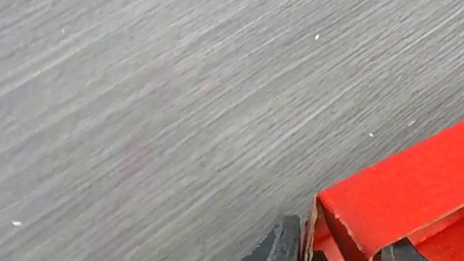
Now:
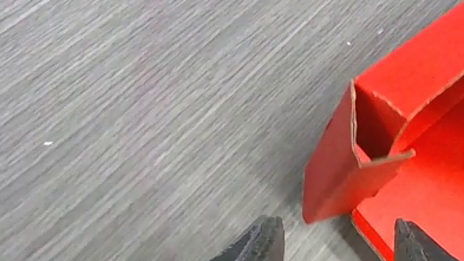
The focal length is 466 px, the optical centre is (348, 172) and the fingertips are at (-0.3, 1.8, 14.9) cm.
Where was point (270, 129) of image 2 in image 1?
[262, 230]
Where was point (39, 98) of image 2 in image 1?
[19, 172]
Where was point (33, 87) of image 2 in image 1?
[16, 160]
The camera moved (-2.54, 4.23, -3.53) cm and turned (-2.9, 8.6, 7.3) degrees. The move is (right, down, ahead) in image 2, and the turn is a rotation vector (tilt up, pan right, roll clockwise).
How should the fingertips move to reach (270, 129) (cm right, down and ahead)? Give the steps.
Same point in image 1: (262, 230)
Lens distortion: small
Corrected for the turn = (262, 230) rotated by (2.9, -8.6, -7.3) degrees = (195, 223)
Shift in y = 223 − 129 = 94 px
Pixels from centre = 223 − 172 = 51 px
Depth = (focal length × move down − pixels from centre × move ahead) / shift = (466 × 4.23 − 51 × (-3.53)) / 94 = (1971.18 − (-180.03)) / 94 = 2151.21 / 94 = 22.9 cm
Right of the camera = (x − centre x) × depth / focal length = (270 − 348) × 22.9 / 466 = -3.8 cm
Down from the camera = (y − centre y) × depth / focal length = (129 − 172) × 22.9 / 466 = -2.1 cm
Offset = (right, down, depth) − fingertips = (-3.8, -2.1, 22.9) − (-0.3, 1.8, 14.9) = (-3.5, -3.9, 8.0) cm
Between the fingers? no
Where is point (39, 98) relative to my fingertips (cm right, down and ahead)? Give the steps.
Same point in image 1: (19, 172)
Lens distortion: small
Corrected for the turn = (19, 172) rotated by (2.9, -8.6, -7.3) degrees = (-97, 199)
Shift in x = -97 − 39 = -136 px
Pixels from centre = -97 − 348 = -445 px
Depth = (focal length × move right − pixels from centre × move ahead) / shift = (466 × (-2.54) − (-445) × (-3.53)) / (-136) = (-1183.64 − 1570.85) / (-136) = -2754.49 / (-136) = 20.3 cm
Right of the camera ≈ -13.7 cm
Down from the camera ≈ -3.3 cm
Offset = (right, down, depth) − fingertips = (-13.7, -3.3, 20.3) − (-0.3, 1.8, 14.9) = (-13.4, -5.1, 5.4) cm
Between the fingers? no
